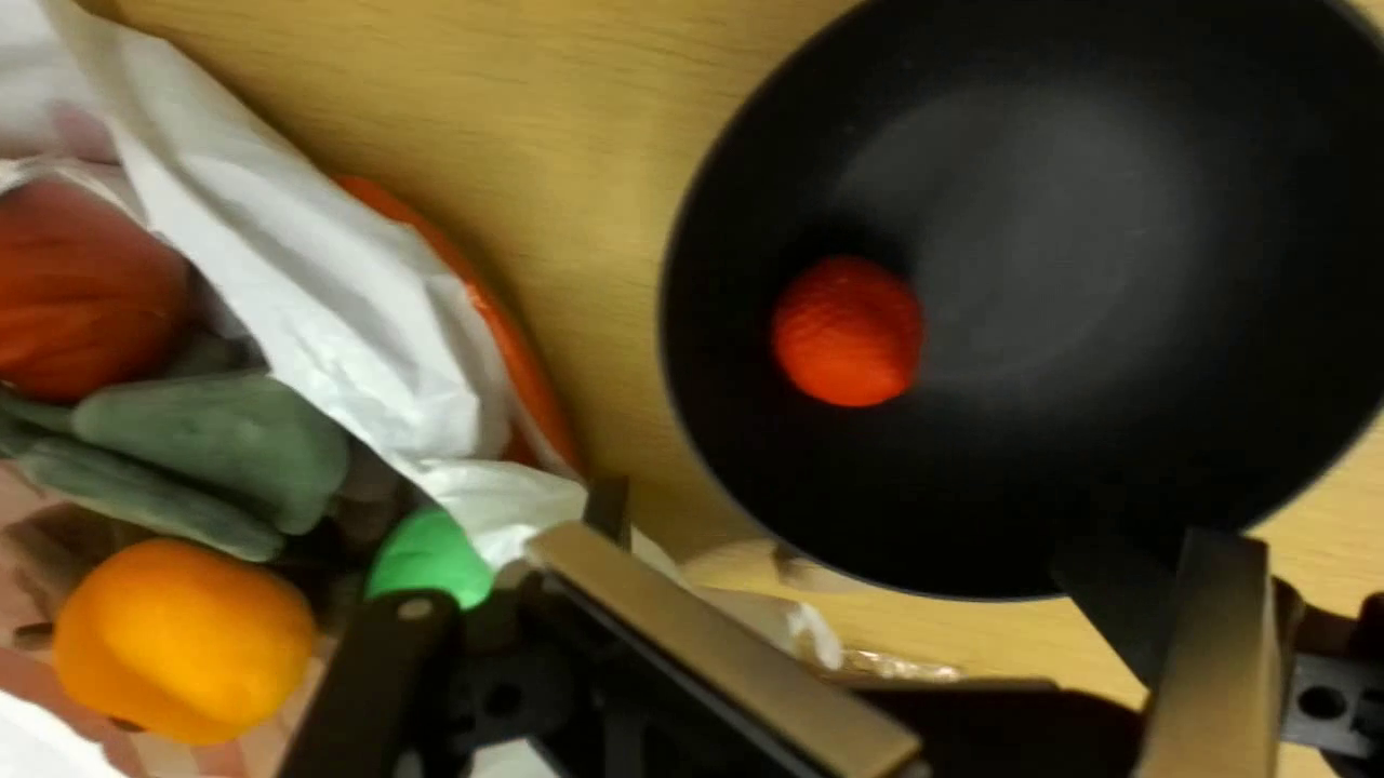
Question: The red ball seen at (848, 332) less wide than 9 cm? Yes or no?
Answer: yes

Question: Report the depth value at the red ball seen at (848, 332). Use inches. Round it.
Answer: approximately 9 in

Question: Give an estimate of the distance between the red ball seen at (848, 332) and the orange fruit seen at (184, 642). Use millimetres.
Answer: approximately 216 mm

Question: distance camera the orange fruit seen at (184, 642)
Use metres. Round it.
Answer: approximately 0.24 m

